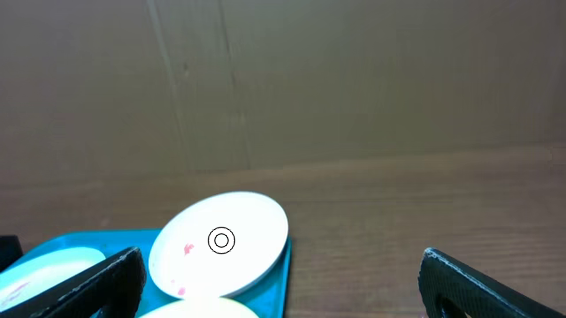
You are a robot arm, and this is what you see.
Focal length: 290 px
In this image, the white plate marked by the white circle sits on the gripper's left.
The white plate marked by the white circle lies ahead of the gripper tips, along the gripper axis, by 25.3 cm.
